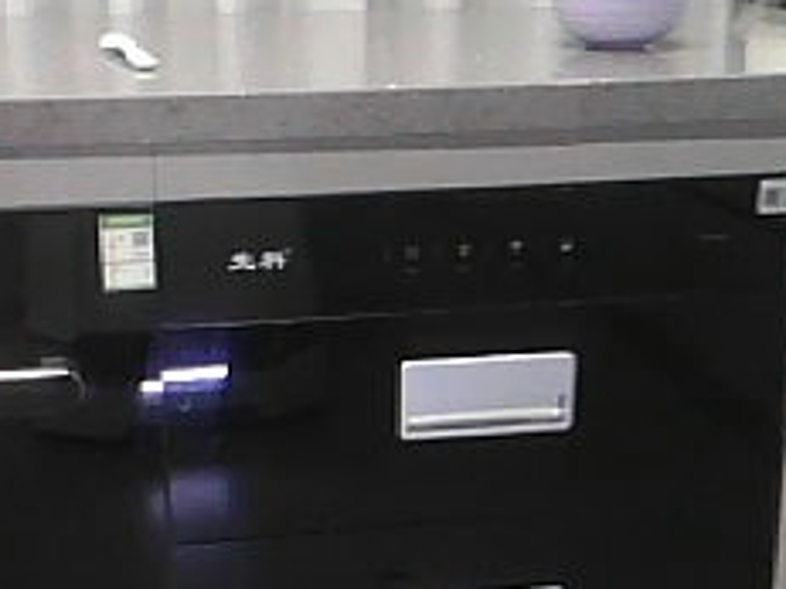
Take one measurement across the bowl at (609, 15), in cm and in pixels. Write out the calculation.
Real size ≈ 11.0 cm
Edges: (559, 15), (678, 15)
Size in the image = 678 − 559 = 119 px
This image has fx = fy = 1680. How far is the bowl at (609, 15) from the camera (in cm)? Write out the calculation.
Distance = focal length × real size ÷ size in the image = 1680 × 11.0 ÷ 119 = 155.3 cm
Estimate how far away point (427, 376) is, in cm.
148.6
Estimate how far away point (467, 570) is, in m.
1.56
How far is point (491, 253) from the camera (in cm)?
145.9
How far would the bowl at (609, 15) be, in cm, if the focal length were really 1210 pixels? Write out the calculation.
Distance = focal length × real size ÷ size in the image = 1210 × 11.0 ÷ 119 = 111.8 cm
